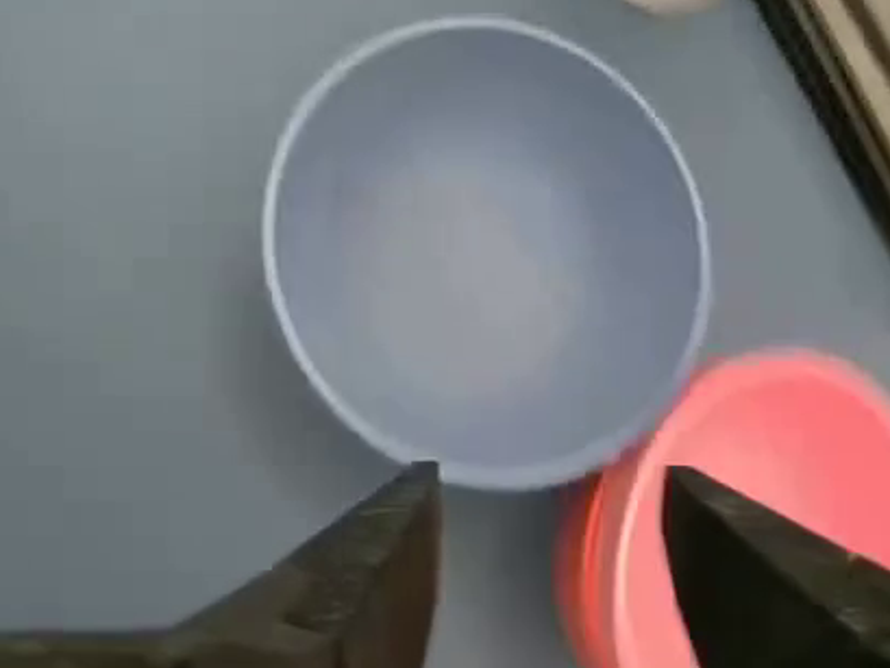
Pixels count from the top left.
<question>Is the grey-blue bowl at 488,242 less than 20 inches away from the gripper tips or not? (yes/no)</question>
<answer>Yes</answer>
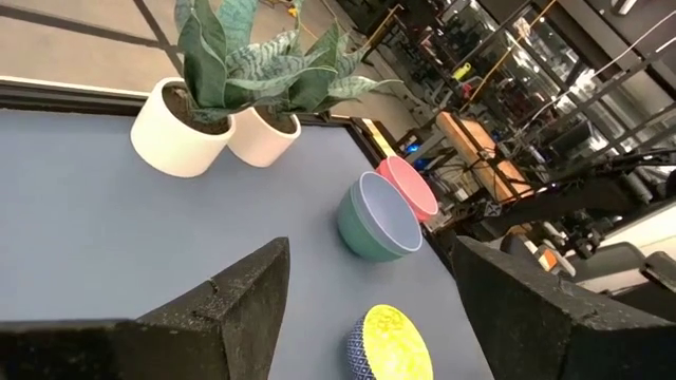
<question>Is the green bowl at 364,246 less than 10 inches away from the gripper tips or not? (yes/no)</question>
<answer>No</answer>
